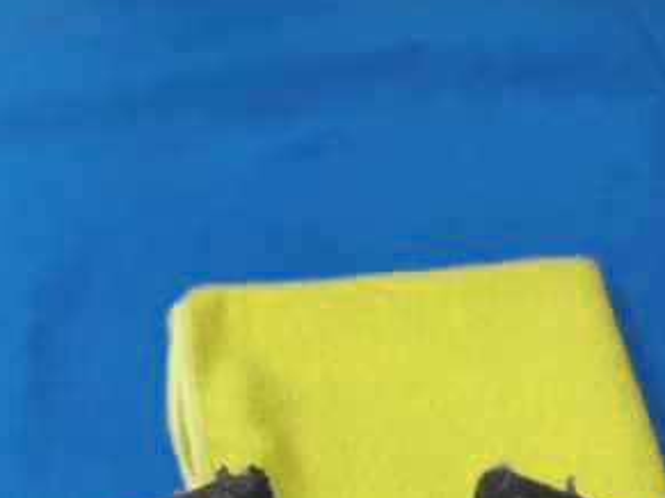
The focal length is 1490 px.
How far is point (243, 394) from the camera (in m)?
0.461
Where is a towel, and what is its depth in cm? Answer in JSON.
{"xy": [380, 389], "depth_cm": 46.9}
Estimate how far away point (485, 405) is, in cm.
46.7
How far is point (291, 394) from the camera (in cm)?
46.4
